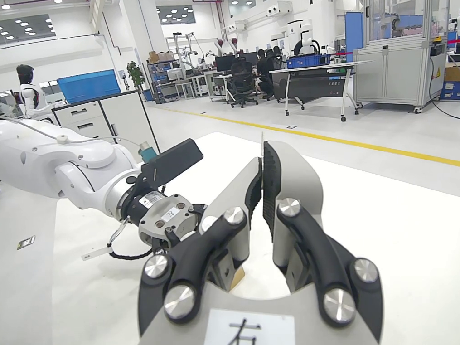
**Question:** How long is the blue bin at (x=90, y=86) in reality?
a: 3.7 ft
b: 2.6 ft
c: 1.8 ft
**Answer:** c

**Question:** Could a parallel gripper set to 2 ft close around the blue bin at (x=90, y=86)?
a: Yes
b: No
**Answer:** a

